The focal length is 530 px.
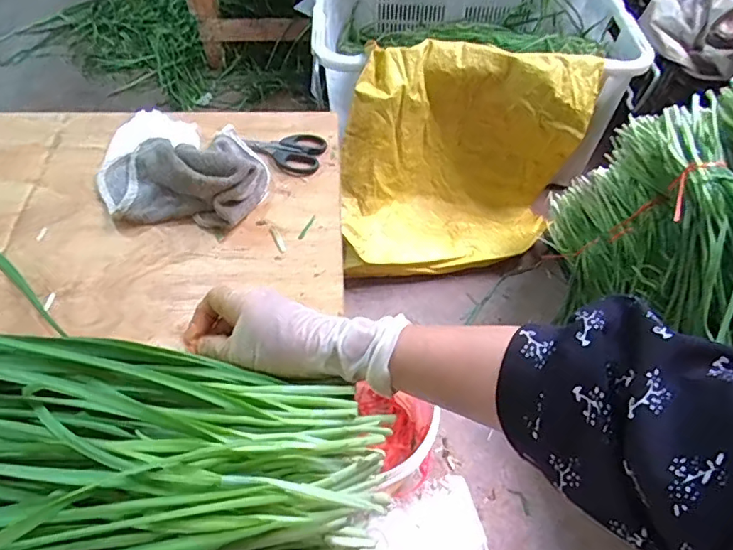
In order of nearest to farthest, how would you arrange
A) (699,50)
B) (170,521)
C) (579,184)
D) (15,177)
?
1. (170,521)
2. (15,177)
3. (579,184)
4. (699,50)

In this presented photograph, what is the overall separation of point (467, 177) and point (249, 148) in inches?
28.50

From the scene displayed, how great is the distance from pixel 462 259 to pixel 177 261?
74.7 centimetres

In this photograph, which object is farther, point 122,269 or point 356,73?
point 356,73

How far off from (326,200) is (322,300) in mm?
125

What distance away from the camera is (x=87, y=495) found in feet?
0.898

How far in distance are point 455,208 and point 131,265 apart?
2.819 feet

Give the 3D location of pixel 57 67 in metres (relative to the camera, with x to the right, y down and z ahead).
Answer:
(-0.918, -0.616, 1.637)

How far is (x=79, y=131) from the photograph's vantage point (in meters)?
0.616

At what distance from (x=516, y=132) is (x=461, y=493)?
72.3 centimetres

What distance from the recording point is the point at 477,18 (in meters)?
1.441

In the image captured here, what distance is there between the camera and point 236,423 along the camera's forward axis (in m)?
0.340

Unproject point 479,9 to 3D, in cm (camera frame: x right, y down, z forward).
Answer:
(30.3, -70.8, 141.0)

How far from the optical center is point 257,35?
154.1cm

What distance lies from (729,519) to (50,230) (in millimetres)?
567

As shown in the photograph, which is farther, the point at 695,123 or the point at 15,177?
the point at 695,123

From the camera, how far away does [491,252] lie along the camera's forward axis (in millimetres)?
1157

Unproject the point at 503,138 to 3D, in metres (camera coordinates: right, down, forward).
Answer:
(0.295, -0.294, 1.135)

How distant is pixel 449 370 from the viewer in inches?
13.20

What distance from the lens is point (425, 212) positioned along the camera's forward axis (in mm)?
1177

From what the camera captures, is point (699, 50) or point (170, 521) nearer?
point (170, 521)

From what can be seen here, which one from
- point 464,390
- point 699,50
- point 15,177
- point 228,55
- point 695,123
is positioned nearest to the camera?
point 464,390

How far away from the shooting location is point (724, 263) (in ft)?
2.313
